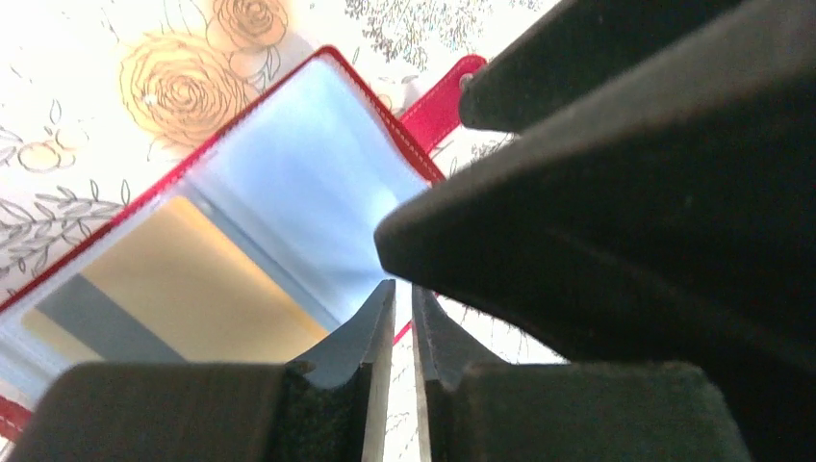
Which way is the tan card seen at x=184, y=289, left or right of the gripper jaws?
left
